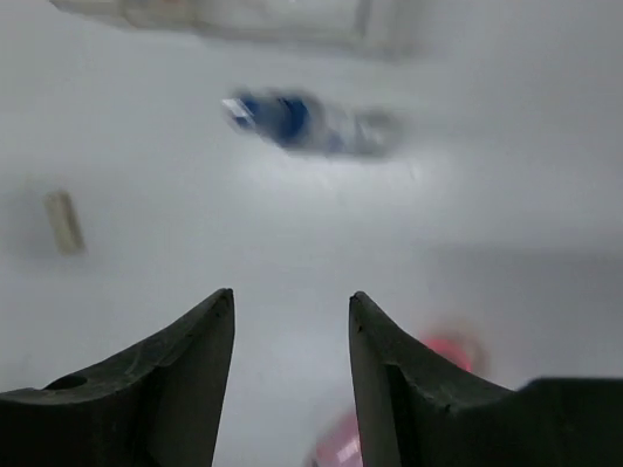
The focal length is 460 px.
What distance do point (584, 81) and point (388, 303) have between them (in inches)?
6.91

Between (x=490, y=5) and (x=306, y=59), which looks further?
(x=306, y=59)

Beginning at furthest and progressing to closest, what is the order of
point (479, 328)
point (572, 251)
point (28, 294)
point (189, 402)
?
point (28, 294) > point (479, 328) > point (572, 251) > point (189, 402)

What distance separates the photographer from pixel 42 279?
455 mm

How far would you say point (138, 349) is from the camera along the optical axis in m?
0.10

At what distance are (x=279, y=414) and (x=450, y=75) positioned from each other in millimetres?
273

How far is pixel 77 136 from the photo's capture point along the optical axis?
1.376 feet

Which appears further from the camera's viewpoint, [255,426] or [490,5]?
[255,426]

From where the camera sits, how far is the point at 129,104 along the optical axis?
0.39 metres

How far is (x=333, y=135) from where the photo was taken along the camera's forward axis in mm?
291

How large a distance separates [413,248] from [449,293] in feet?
0.12

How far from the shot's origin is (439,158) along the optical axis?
0.957 ft

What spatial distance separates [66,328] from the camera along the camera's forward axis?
17.61 inches

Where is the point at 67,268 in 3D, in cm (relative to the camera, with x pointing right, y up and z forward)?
(-23.6, -3.4, 43.9)

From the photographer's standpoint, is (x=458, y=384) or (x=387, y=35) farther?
(x=387, y=35)

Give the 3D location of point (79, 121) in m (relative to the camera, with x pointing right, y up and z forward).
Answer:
(-0.212, 0.103, 0.417)

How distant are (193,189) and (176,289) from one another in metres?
0.09

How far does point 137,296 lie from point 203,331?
1.059 ft

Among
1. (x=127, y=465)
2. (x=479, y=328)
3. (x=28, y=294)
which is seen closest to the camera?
(x=127, y=465)

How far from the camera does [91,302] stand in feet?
1.41

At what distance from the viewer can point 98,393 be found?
6.8 cm

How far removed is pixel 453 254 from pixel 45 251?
38.9 centimetres

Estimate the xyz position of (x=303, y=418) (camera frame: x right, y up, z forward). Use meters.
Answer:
(-0.006, -0.141, 0.346)
